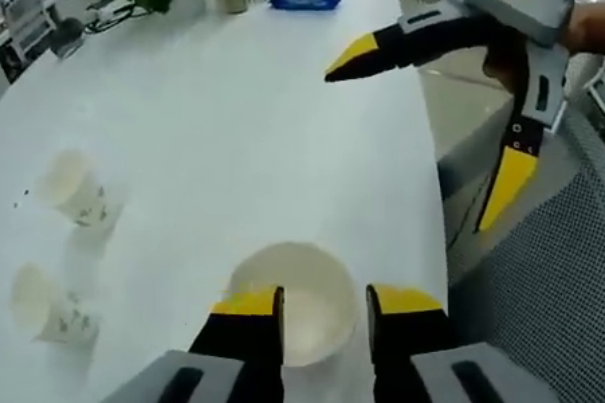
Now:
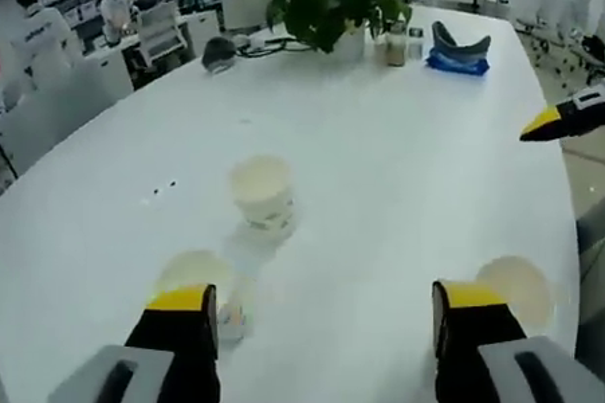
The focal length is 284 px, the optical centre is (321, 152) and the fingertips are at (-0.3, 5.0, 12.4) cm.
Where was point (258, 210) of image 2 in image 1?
[69, 209]
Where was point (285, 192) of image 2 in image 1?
[86, 186]
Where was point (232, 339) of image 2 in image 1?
[83, 345]
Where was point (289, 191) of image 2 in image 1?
[92, 183]
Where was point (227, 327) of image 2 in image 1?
[69, 334]
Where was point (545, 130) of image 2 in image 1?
[361, 65]
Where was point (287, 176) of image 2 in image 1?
[86, 169]
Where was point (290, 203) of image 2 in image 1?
[101, 194]
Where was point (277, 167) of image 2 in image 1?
[80, 159]
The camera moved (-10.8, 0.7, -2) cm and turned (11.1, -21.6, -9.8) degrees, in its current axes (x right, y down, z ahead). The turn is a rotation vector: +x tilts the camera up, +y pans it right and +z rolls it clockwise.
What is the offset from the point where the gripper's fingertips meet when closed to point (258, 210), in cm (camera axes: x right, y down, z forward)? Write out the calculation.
Same point in image 1: (69, 209)
Lens distortion: too large to triangulate
Estimated depth ~ 28.3 cm
Right of the camera ~ -6.5 cm
Down from the camera ~ 6.0 cm
From the fingertips = (right, down, depth) - fingertips = (-6.5, 6.0, 28.3) - (-0.3, 5.0, 12.4) = (-6.2, 1.0, 15.9) cm
If I closed now, would that point be between the fingertips? no
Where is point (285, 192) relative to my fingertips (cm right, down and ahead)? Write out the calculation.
Same point in image 1: (86, 186)
Lens distortion: too large to triangulate
Estimated depth ~ 29.2 cm
Right of the camera = (x - centre x) * depth / focal length = (285 - 321) * 29.2 / 284 = -3.7 cm
Down from the camera = (y - centre y) * depth / focal length = (192 - 152) * 29.2 / 284 = 4.1 cm
From the fingertips = (right, down, depth) - fingertips = (-3.7, 4.1, 29.2) - (-0.3, 5.0, 12.4) = (-3.4, -0.9, 16.8) cm
If I closed now, would that point be between the fingertips? no
